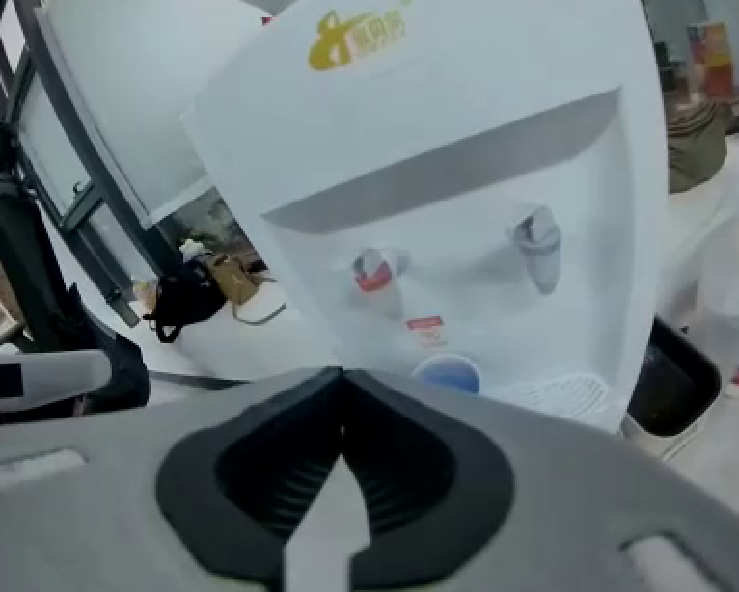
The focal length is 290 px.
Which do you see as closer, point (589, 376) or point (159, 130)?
point (589, 376)

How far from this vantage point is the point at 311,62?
12.2 centimetres

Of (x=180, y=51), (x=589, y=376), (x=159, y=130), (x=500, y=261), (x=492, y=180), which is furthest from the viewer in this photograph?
(x=159, y=130)

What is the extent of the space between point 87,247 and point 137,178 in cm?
105.8

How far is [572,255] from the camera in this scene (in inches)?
7.94

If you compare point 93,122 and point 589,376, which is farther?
point 93,122

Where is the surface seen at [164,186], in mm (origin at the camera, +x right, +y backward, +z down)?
(-865, -993, -432)

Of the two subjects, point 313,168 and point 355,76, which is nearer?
point 355,76

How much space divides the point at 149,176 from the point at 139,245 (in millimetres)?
347

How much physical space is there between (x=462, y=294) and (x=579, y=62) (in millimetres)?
191

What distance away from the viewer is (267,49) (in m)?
0.12

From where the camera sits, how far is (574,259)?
0.20 m

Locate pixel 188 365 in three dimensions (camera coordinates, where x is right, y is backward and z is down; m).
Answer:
(-0.819, -1.219, 0.353)

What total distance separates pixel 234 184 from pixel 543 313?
0.28 metres

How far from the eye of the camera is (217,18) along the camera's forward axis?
0.53m

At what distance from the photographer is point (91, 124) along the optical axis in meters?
0.82

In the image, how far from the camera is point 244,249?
124.2cm

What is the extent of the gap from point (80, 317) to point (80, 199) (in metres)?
1.11

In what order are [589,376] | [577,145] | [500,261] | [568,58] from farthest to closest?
[589,376] > [500,261] > [577,145] > [568,58]

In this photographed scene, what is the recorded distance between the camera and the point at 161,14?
51.2cm

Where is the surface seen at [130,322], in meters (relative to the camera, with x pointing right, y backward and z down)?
(-1.210, -1.243, 0.198)

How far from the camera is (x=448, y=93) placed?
12.3 cm

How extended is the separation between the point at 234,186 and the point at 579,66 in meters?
0.23
